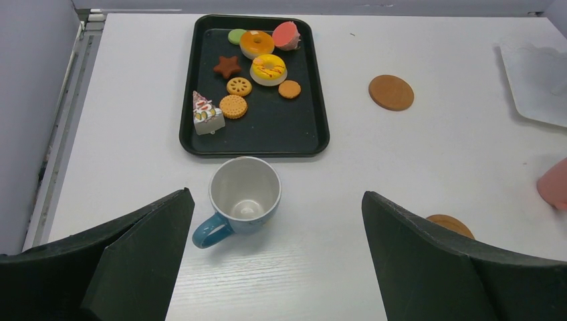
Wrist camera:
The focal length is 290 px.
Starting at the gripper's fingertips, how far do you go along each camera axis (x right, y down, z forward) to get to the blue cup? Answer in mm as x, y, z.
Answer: (-52, 13, 238)
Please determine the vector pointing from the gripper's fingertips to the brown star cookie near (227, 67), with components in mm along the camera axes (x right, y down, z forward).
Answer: (-107, -197, 390)
